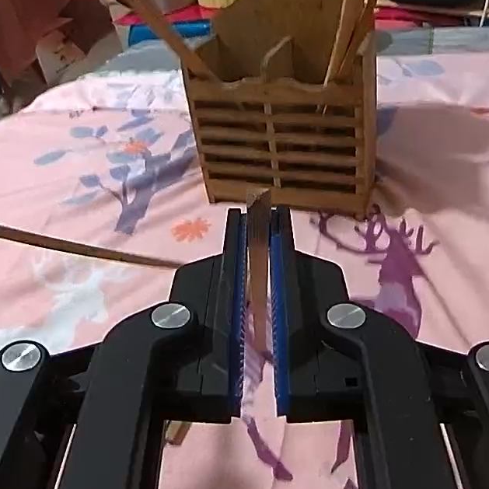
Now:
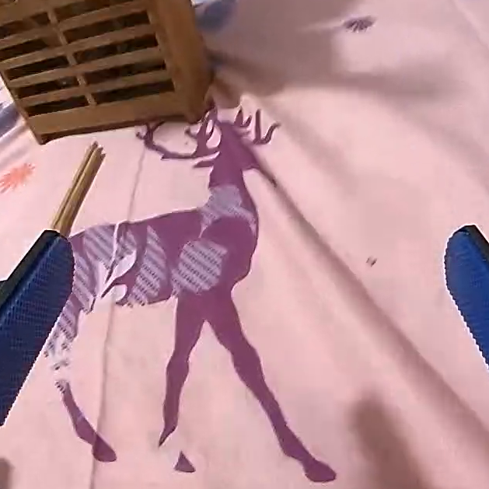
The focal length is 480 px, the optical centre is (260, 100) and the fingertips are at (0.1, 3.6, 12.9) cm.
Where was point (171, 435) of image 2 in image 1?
[341, 465]
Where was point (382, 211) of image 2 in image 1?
out of view
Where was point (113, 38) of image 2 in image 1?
[317, 141]
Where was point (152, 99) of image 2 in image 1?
[332, 195]
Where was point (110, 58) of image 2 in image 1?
[307, 154]
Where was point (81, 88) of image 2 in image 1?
[272, 171]
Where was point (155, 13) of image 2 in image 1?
[360, 130]
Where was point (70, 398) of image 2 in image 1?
[254, 430]
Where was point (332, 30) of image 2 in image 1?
[479, 164]
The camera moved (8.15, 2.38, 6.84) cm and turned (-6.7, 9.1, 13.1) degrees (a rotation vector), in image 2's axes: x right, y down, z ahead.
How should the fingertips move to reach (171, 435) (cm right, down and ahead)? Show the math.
Same point in image 1: (341, 465)
Lens distortion: too large to triangulate
Estimated depth ≈ 14.7 cm
Right of the camera ≈ -3.4 cm
Down from the camera ≈ 12.7 cm
Offset = (right, down, depth) − fingertips = (-3.4, 12.7, 14.7) − (0.1, 3.6, 12.9) = (-3.5, 9.1, 1.8) cm
Would the fingertips close on that exact spot? no
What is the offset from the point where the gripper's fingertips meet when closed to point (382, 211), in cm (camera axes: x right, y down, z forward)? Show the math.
Same point in image 1: out of view, so can't triangulate
Estimated depth ≈ 21.1 cm
Right of the camera ≈ 5.6 cm
Down from the camera ≈ 5.1 cm
Offset = (right, down, depth) − fingertips = (5.6, 5.1, 21.1) − (0.1, 3.6, 12.9) = (5.5, 1.5, 8.2) cm
Would the fingertips close on that exact spot? no
